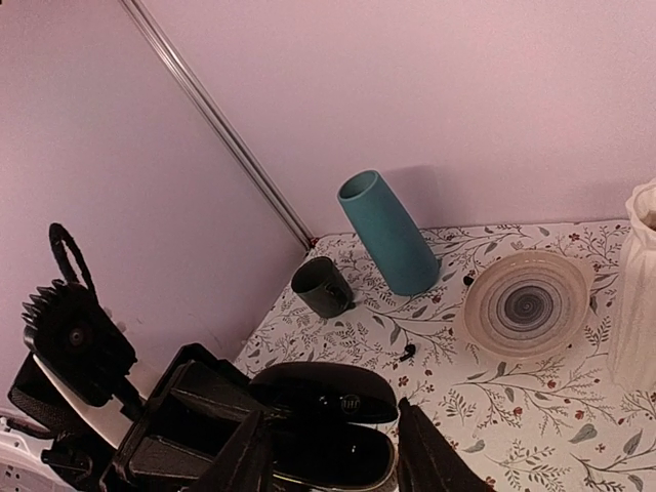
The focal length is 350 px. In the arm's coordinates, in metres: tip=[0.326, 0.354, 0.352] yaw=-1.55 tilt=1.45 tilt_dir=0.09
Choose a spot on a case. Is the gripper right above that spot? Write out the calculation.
Case: at (328, 405)
Spot straight below the gripper: (371, 448)
Offset right in the picture ≈ -0.006 m
Offset up in the picture ≈ 0.011 m
Picture right, in the arm's axes = (cos(yaw), sin(yaw)) = (cos(-1.55), sin(-1.55)) = (0.021, -1.000)
Picture up, in the arm's axes = (-sin(yaw), cos(yaw)) = (1.000, 0.021)
Move = offset right × picture right + offset up × picture up = -0.006 × (0.021, -1.000) + 0.011 × (1.000, 0.021) = (0.011, 0.006) m
New position = tip + move = (0.326, 0.354) + (0.011, 0.006) = (0.337, 0.360) m
Distance to move = √(0.011² + 0.006²) = 0.013 m
Lined up (within 0.02 m)? 0.013 < 0.02, so yes
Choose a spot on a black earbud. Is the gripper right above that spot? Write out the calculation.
Black earbud: at (408, 352)
Spot straight below the gripper: (371, 448)
Offset right in the picture ≈ -0.063 m (measured in the arm's xy plane; from this camera angle, the point appears right of the landing spot)
Offset up in the picture ≈ 0.280 m
Picture right, in the arm's axes = (cos(yaw), sin(yaw)) = (cos(-1.55), sin(-1.55)) = (0.021, -1.000)
Picture up, in the arm's axes = (-sin(yaw), cos(yaw)) = (1.000, 0.021)
Move = offset right × picture right + offset up × picture up = -0.063 × (0.021, -1.000) + 0.280 × (1.000, 0.021) = (0.279, 0.069) m
New position = tip + move = (0.326, 0.354) + (0.279, 0.069) = (0.605, 0.423) m
Distance to move = √(0.279² + 0.069²) = 0.287 m
Lined up (within 0.02 m)? 0.287 ≥ 0.02, so no
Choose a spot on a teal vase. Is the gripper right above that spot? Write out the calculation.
Teal vase: at (390, 234)
Spot straight below the gripper: (371, 448)
Offset right in the picture ≈ -0.014 m (measured in the arm's xy plane; from this camera angle, the point appears right of the landing spot)
Offset up in the picture ≈ 0.389 m
Picture right, in the arm's axes = (cos(yaw), sin(yaw)) = (cos(-1.55), sin(-1.55)) = (0.021, -1.000)
Picture up, in the arm's axes = (-sin(yaw), cos(yaw)) = (1.000, 0.021)
Move = offset right × picture right + offset up × picture up = -0.014 × (0.021, -1.000) + 0.389 × (1.000, 0.021) = (0.389, 0.022) m
New position = tip + move = (0.326, 0.354) + (0.389, 0.022) = (0.715, 0.376) m
Distance to move = √(0.389² + 0.022²) = 0.390 m
Lined up (within 0.02 m)? 0.390 ≥ 0.02, so no
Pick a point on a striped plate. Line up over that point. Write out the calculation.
Striped plate: at (528, 304)
Spot straight below the gripper: (371, 448)
Offset right in the picture ≈ 0.127 m
Offset up in the picture ≈ 0.263 m
Picture right, in the arm's axes = (cos(yaw), sin(yaw)) = (cos(-1.55), sin(-1.55)) = (0.021, -1.000)
Picture up, in the arm's axes = (-sin(yaw), cos(yaw)) = (1.000, 0.021)
Move = offset right × picture right + offset up × picture up = 0.127 × (0.021, -1.000) + 0.263 × (1.000, 0.021) = (0.266, -0.121) m
New position = tip + move = (0.326, 0.354) + (0.266, -0.121) = (0.592, 0.233) m
Distance to move = √(0.266² + (-0.121)²) = 0.292 m
Already lined up (within 0.02 m)? 0.292 ≥ 0.02, so no
